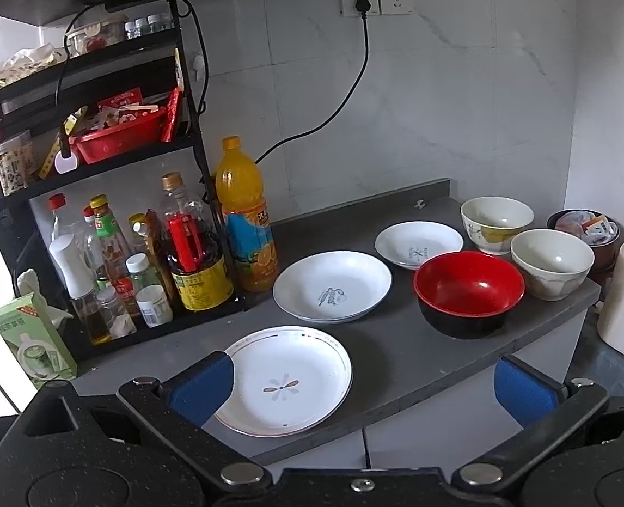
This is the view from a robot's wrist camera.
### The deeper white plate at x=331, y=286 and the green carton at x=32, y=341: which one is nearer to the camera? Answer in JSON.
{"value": "green carton"}

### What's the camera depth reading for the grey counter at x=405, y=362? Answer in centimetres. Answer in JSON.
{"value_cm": 54.3}

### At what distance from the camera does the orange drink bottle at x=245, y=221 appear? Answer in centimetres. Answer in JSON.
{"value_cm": 65.5}

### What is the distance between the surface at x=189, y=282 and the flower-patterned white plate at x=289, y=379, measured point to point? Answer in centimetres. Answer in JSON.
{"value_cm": 22.8}

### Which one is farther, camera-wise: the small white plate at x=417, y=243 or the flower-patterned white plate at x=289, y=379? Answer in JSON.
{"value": "small white plate"}

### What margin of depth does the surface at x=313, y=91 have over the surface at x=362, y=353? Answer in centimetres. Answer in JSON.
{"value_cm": 18.9}

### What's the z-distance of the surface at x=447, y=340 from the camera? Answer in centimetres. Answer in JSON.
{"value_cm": 56.1}

